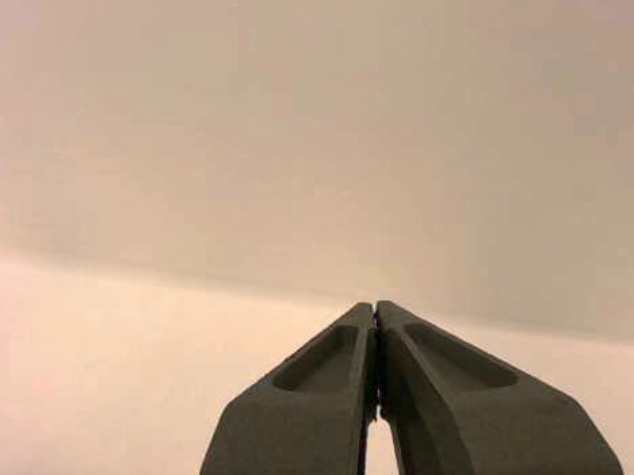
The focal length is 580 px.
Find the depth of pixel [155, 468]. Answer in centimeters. 50.6
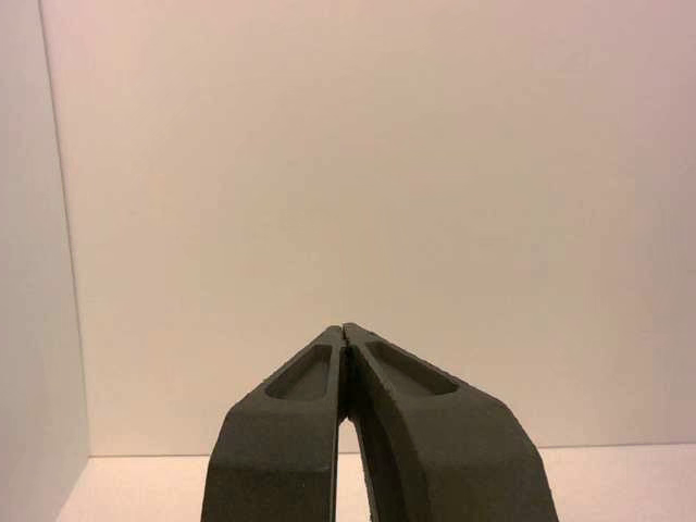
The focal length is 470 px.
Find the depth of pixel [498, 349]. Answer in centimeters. 61.3
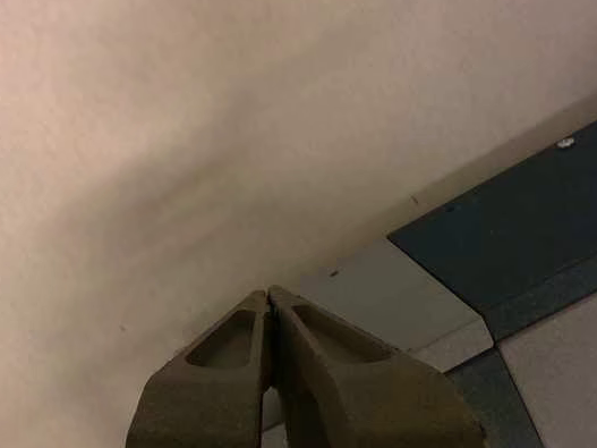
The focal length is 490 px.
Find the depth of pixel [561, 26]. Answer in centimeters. 19.7
